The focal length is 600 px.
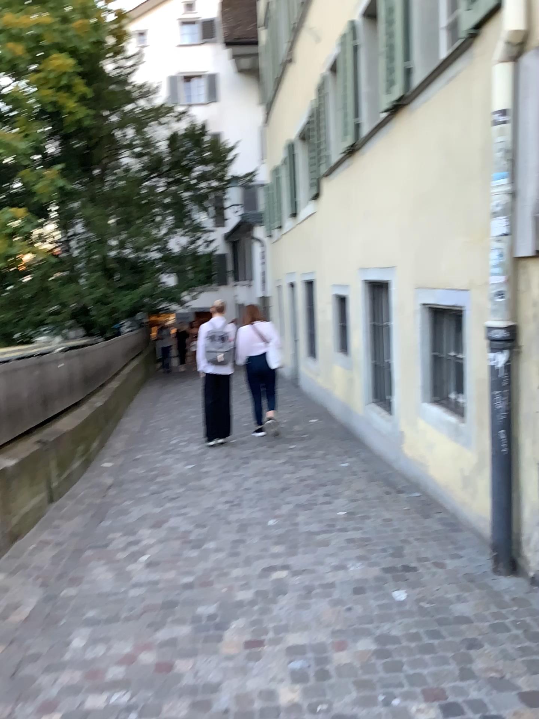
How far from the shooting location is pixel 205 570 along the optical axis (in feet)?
11.9

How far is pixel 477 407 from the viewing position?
3682mm

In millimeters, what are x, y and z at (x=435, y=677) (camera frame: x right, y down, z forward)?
(674, 1313, 2412)

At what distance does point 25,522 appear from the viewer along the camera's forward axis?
443cm

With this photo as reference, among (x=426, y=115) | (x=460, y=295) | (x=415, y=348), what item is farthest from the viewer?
(x=415, y=348)

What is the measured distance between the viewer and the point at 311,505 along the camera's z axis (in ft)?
15.3

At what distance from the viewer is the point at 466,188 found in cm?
370

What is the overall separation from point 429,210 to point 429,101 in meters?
0.76

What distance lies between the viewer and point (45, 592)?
11.3ft

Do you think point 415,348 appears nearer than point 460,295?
No

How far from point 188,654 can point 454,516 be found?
221 centimetres

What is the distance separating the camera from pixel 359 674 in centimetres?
246

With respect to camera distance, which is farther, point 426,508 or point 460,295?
point 426,508

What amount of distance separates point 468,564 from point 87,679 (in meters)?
2.11

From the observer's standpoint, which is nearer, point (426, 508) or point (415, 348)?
point (426, 508)

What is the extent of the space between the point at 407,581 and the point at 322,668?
91 cm

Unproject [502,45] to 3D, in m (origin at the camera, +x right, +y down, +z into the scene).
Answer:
(1.15, -1.51, 2.94)

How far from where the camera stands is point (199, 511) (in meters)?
4.73

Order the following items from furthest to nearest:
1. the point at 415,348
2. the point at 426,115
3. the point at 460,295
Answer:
the point at 415,348 > the point at 426,115 > the point at 460,295

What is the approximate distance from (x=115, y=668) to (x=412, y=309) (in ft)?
10.8

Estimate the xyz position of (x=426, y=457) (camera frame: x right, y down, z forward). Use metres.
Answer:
(1.25, 0.84, 4.71)

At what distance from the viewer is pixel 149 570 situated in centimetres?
367

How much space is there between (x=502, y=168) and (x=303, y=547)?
8.32 ft
